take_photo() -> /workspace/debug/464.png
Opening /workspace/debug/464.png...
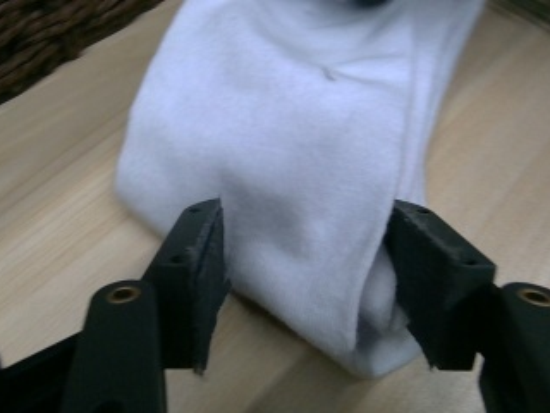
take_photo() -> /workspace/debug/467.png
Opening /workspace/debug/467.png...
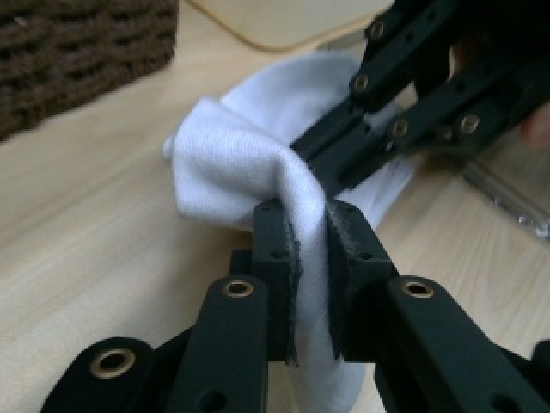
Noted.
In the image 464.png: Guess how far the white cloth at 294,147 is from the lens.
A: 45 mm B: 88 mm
B

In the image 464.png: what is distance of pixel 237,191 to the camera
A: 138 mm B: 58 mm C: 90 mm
C

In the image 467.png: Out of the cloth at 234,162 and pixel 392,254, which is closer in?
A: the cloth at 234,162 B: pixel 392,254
A

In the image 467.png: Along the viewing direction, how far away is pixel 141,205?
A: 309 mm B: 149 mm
B

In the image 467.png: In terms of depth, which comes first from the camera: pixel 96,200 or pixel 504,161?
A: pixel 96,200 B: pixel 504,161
A

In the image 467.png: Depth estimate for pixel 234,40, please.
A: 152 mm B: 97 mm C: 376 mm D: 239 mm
D

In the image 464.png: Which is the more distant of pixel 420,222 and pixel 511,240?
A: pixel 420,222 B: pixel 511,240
B

